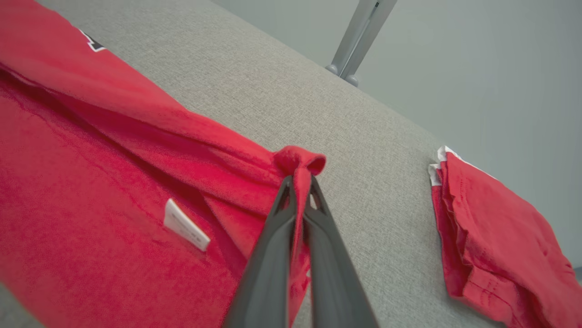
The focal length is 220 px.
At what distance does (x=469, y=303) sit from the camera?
0.149 metres

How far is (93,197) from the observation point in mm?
127

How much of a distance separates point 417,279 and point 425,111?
0.552 meters

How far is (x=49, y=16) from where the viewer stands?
180 millimetres

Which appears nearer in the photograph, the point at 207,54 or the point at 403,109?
the point at 207,54

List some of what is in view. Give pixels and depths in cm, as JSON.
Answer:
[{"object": "metal stand leg", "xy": [358, 40], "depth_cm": 56.8}, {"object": "garment", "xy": [90, 182], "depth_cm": 13.0}]

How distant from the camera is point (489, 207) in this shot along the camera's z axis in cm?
19.8

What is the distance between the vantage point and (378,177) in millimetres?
219

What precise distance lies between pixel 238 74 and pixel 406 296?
0.251m

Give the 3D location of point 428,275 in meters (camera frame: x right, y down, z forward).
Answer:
(0.108, 0.089, 0.174)

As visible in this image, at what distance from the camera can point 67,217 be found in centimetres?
11.7

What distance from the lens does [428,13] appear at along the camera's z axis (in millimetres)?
472

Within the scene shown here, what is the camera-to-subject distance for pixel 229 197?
0.132m

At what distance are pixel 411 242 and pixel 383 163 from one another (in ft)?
0.267

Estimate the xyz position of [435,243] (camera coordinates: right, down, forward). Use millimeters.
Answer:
(127, 71, 195)

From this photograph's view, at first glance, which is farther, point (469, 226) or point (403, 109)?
point (403, 109)

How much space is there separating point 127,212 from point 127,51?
169mm

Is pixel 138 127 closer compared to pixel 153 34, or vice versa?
pixel 138 127
